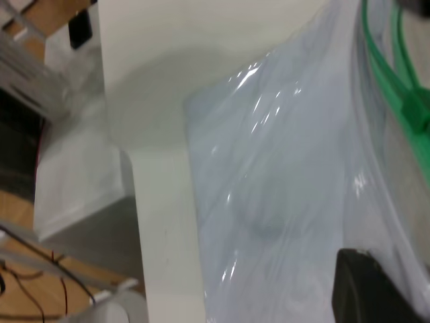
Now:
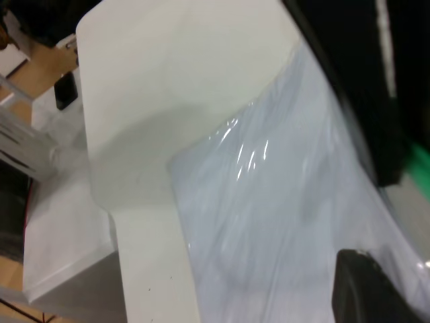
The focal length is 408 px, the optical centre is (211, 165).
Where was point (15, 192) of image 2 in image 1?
[27, 131]
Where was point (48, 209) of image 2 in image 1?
[60, 150]
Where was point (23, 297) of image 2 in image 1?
[33, 234]
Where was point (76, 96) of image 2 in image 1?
[91, 35]
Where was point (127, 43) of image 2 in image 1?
out of view
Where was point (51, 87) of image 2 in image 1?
[65, 25]
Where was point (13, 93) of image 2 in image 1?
[26, 29]
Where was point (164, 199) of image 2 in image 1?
[183, 141]
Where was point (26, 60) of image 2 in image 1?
out of view
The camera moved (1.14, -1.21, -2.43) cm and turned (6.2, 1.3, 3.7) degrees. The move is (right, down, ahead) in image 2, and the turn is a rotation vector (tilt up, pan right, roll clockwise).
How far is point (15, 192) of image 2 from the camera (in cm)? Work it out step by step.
Same point in image 1: (27, 131)
Lens distortion: small
With the camera's turn undone = (27, 131) rotated by (-6.2, -1.3, -3.7) degrees = (16, 187)
Parallax in y = 187 - 192 = -5 px, too small to triangulate
Depth by eye ~ 116.4 cm
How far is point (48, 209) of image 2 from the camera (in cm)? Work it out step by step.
Same point in image 1: (60, 150)
Lens distortion: small
With the camera's turn undone = (60, 150) rotated by (-6.2, -1.3, -3.7) degrees = (50, 204)
Parallax in y = 204 - 209 = -5 px, too small to triangulate
Depth by eye ~ 111.0 cm
